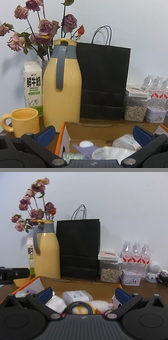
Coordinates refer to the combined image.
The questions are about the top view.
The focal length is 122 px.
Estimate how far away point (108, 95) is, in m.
0.520
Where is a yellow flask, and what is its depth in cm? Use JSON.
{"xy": [62, 91], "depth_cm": 36.1}
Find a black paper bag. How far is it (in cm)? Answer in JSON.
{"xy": [102, 84], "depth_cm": 51.4}
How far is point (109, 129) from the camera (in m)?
0.360
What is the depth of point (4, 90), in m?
0.605
